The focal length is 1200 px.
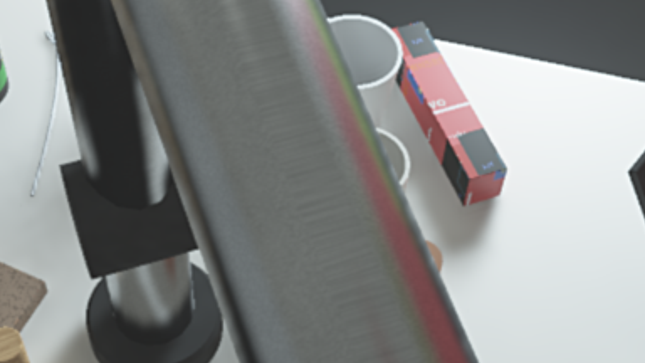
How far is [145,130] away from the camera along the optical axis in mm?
783

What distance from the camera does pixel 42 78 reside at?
1.18 m

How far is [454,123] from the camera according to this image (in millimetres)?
1114

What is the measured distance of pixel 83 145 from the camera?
31.44 inches

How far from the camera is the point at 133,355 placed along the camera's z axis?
38.21 inches

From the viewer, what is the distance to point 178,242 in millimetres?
849
